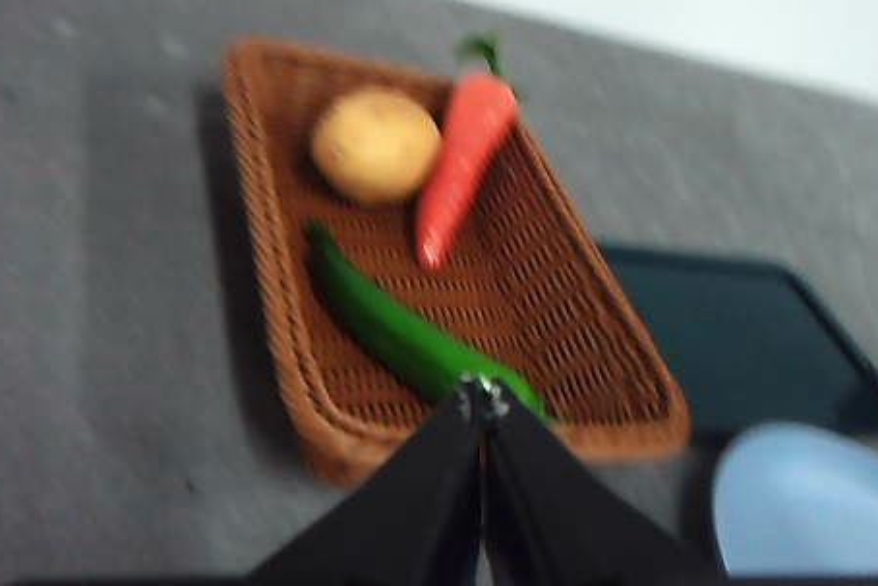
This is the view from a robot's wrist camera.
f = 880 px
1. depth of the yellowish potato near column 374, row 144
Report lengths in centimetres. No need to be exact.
About 47 cm.
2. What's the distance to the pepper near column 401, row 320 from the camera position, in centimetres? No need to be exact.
About 41 cm.
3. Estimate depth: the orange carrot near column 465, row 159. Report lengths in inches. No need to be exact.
About 20 in.
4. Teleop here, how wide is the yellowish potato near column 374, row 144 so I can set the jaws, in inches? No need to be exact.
About 3 in.
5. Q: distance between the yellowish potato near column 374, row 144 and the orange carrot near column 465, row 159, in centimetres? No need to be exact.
About 7 cm.
